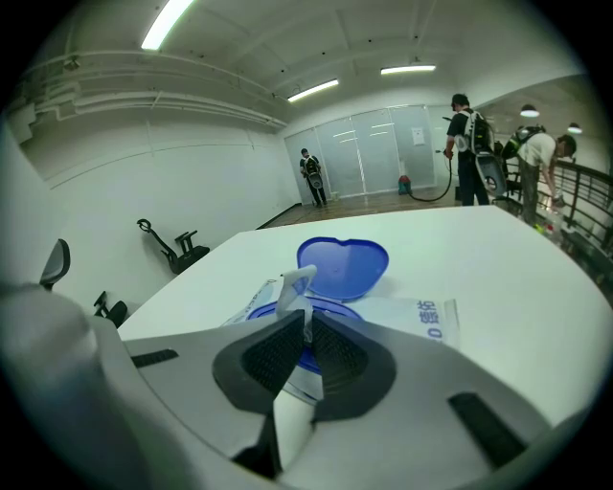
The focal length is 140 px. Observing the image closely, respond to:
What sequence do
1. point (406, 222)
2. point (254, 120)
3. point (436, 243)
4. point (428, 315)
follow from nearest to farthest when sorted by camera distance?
point (428, 315) → point (436, 243) → point (406, 222) → point (254, 120)

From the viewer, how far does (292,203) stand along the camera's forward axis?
15.304 feet

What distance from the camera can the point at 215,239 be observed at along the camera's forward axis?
2.335 metres

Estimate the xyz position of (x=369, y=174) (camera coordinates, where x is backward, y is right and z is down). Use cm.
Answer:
(-367.8, 171.6, -194.6)

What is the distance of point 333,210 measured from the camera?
3.254 metres

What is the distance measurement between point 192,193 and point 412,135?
5.147 m

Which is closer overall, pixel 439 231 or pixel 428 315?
pixel 428 315

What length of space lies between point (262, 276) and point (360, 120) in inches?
183.38

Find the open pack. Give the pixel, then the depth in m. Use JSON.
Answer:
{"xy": [421, 321], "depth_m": 0.091}

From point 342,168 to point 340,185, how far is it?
481mm

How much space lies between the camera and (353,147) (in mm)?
3488

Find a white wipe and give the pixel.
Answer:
(292, 286)

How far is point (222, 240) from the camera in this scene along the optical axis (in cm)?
246.9

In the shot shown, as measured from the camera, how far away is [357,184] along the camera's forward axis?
12.859 feet

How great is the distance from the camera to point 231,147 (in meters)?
2.644

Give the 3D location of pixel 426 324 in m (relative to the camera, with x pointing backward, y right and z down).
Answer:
(-0.086, 0.093, 0.064)

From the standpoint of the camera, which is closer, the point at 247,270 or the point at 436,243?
the point at 436,243

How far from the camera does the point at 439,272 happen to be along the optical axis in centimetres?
14.8

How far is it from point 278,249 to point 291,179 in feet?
15.862
